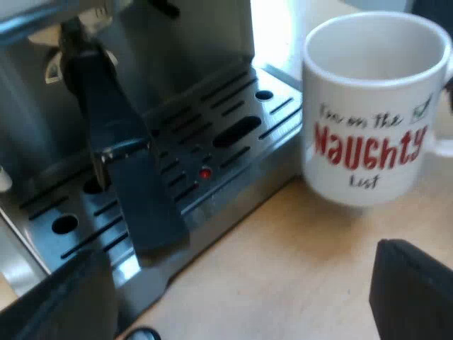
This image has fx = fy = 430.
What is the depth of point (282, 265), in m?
0.363
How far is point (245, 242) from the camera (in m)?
0.378
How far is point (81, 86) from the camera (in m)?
0.202
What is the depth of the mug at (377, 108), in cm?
24.8
